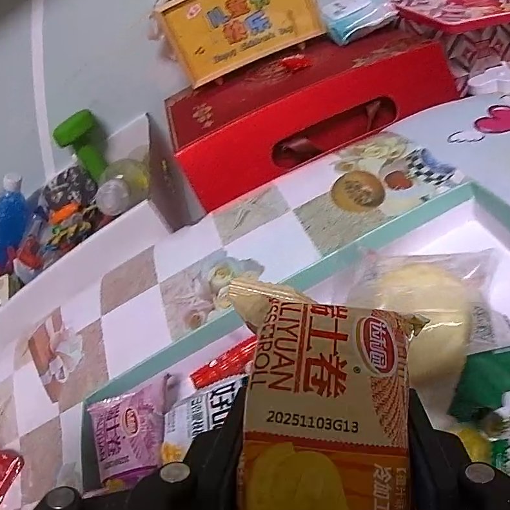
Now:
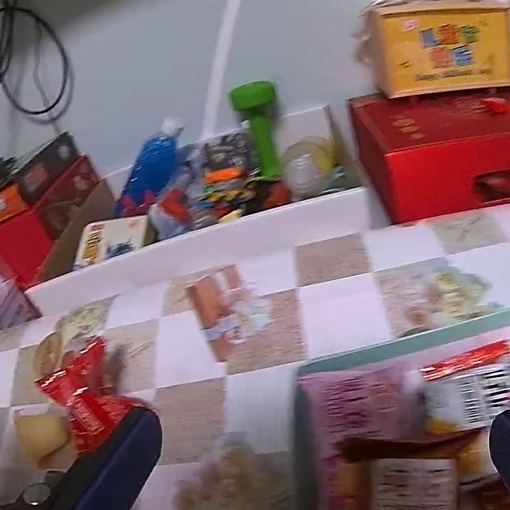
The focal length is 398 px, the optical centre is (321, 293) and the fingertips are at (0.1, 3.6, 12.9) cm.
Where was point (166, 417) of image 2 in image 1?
[28, 461]
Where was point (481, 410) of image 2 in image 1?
[203, 426]
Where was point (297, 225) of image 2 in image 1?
[102, 254]
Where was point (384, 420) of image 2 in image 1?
[132, 446]
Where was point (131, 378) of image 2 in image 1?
[4, 433]
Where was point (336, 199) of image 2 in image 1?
[126, 218]
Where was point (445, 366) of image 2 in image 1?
[209, 372]
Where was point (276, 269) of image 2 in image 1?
[86, 303]
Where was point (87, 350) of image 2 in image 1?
out of view
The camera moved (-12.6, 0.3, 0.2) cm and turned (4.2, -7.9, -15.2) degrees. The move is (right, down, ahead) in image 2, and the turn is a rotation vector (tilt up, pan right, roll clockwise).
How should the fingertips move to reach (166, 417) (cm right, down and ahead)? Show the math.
In image 1: (28, 461)
Lens distortion: too large to triangulate
Depth ~ 26.2 cm
Right of the camera ~ -11.2 cm
Down from the camera ~ 8.9 cm
Offset = (right, down, depth) - fingertips = (-11.2, 8.9, 26.2) - (0.1, 3.6, 12.9) = (-11.3, 5.3, 13.3) cm
Would closing now pinch that exact spot? no
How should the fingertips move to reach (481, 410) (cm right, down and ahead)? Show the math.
In image 1: (203, 426)
Lens distortion: too large to triangulate
Depth ~ 17.7 cm
Right of the camera ~ 7.8 cm
Down from the camera ~ 5.7 cm
Offset = (right, down, depth) - fingertips = (7.8, 5.7, 17.7) - (0.1, 3.6, 12.9) = (7.7, 2.1, 4.8) cm
Would closing now pinch that exact spot? no
